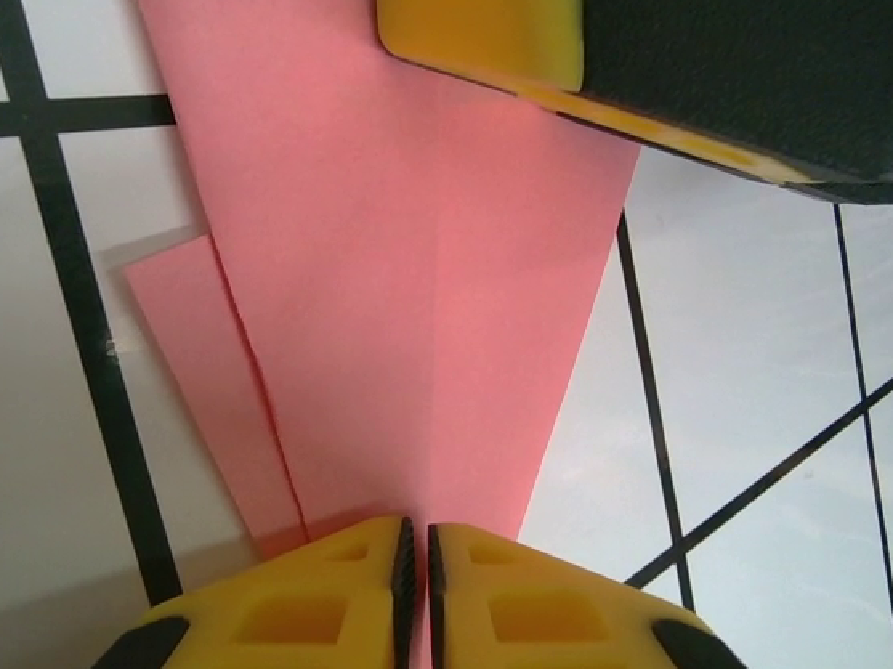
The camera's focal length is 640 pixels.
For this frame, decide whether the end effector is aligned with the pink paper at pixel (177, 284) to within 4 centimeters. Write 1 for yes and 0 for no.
0

